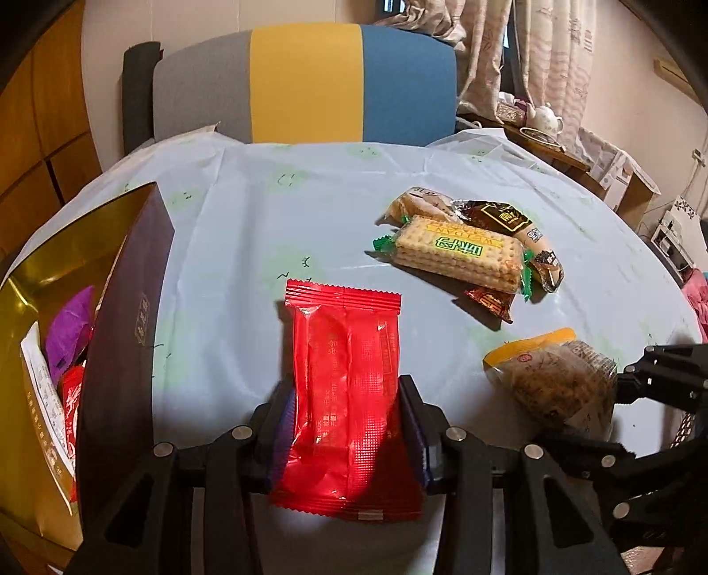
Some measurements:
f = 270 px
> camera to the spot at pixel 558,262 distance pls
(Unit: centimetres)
About 18.5 cm
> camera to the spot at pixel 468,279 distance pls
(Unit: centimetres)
About 16.0 cm
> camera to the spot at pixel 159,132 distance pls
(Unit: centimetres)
About 63.4 cm
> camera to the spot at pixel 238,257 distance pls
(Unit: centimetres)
About 18.8 cm
